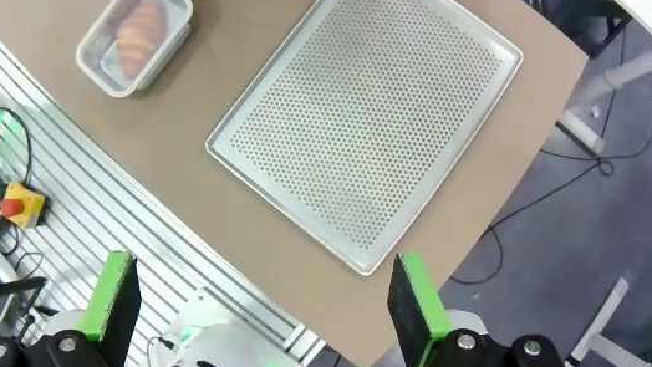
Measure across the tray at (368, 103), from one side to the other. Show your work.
Actual size ≈ 30.9 cm
Edge pixels: (285, 41), (450, 169)
Size in pixels = √((450 - 285)² + (169 - 41)²) = 209 px
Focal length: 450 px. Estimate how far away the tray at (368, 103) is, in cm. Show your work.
Distance = focal length · actual size / size in pixels = 450 · 30.9 / 209 = 66.5 cm
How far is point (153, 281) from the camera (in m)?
0.810
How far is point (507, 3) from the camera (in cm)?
62.1
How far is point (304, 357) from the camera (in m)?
0.736
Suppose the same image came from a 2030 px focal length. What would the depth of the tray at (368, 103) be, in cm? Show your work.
Distance = focal length · actual size / size in pixels = 2030 · 30.9 / 209 = 300.1 cm
